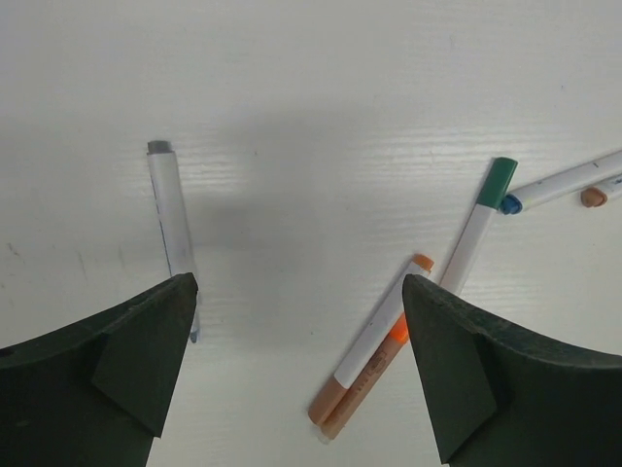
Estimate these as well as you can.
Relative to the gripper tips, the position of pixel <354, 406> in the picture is lower.
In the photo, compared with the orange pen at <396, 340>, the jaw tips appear higher.
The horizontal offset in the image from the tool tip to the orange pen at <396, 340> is 5.6 cm to the right.
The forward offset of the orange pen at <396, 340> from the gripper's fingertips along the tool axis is 1.6 cm.
